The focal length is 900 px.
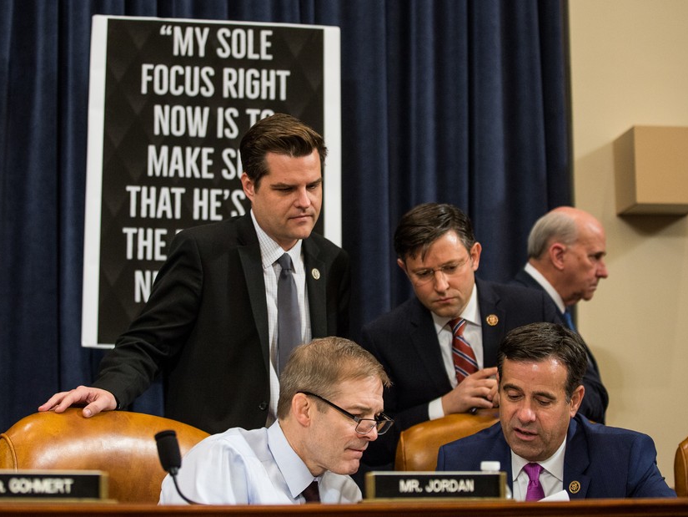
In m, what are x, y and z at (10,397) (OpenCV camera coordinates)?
(-1.34, 0.56, 3.58)

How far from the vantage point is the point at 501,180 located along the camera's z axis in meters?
3.93

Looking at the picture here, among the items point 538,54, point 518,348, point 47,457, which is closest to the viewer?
point 47,457

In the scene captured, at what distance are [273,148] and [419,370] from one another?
35.0 inches

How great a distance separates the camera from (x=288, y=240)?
9.35 feet

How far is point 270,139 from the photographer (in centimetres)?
273

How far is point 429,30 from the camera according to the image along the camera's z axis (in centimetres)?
395

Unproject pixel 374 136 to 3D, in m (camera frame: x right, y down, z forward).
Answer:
(0.13, -0.53, 3.88)

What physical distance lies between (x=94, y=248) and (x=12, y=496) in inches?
80.4

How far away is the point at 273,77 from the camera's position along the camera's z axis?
143 inches

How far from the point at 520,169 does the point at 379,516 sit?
2779 mm

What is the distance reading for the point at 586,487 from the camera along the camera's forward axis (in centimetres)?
233

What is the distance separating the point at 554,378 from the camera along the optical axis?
2405 mm

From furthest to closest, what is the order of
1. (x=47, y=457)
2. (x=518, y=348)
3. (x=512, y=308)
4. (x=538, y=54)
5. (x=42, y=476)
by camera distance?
(x=538, y=54) > (x=512, y=308) > (x=518, y=348) > (x=47, y=457) > (x=42, y=476)

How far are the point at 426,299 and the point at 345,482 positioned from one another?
88cm

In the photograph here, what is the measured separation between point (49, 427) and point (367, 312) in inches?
73.9

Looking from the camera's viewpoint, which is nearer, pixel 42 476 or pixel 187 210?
pixel 42 476

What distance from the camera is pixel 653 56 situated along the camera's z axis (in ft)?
13.6

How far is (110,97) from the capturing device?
352cm

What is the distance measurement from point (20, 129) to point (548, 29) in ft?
7.73

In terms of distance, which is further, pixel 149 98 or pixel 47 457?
pixel 149 98

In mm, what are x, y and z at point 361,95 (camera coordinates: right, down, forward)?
(76, -708, 3902)

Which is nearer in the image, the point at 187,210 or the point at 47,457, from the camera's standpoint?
the point at 47,457
